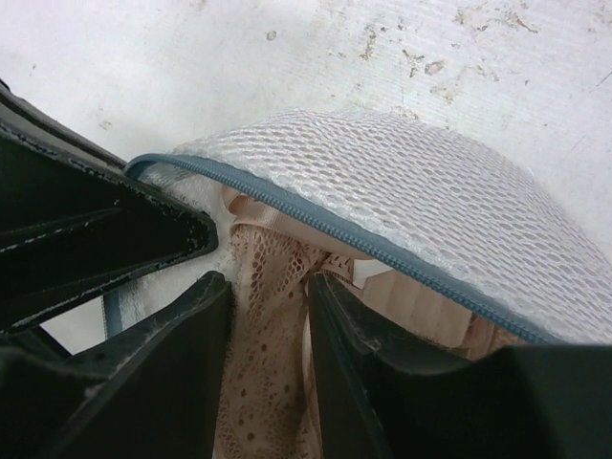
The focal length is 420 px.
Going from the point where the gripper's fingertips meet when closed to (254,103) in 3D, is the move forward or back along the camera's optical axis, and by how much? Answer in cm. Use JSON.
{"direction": "forward", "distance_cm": 10.4}

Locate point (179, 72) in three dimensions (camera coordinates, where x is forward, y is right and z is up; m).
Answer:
(0.268, -0.084, 0.104)

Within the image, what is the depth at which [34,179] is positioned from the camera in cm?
11.1

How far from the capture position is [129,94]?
275 mm

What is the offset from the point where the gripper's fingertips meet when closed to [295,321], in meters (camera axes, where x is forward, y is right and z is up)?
(0.005, 0.010, -0.016)

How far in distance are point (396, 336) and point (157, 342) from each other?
4.9 centimetres

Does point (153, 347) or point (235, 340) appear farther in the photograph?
point (235, 340)

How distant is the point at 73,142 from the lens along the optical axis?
12.4cm

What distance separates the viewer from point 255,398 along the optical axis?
0.478 feet

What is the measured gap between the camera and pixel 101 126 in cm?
27.6

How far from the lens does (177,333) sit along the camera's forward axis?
0.285 feet

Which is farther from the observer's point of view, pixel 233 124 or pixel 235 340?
pixel 233 124

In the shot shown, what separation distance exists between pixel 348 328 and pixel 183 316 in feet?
0.12

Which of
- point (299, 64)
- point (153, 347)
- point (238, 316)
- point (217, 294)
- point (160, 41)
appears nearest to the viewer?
point (153, 347)

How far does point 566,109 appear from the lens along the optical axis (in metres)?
0.22

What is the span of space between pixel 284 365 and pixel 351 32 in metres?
0.19

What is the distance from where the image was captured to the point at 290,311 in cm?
15.1

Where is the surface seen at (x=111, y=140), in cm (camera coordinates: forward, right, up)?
(27.3, -13.2, 6.1)

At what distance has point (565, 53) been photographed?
219mm

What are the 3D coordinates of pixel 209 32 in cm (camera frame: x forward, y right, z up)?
(26.7, -6.3, 13.0)

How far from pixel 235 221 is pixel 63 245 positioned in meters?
0.05

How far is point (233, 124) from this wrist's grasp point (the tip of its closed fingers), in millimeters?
138

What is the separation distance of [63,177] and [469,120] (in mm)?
196

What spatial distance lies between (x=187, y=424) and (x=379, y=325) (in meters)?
0.05

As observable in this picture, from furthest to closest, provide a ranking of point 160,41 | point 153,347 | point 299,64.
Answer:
point 160,41, point 299,64, point 153,347

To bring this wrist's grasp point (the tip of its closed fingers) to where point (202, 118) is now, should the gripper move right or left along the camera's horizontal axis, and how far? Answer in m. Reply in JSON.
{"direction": "left", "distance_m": 0.053}

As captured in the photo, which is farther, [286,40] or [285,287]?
[286,40]
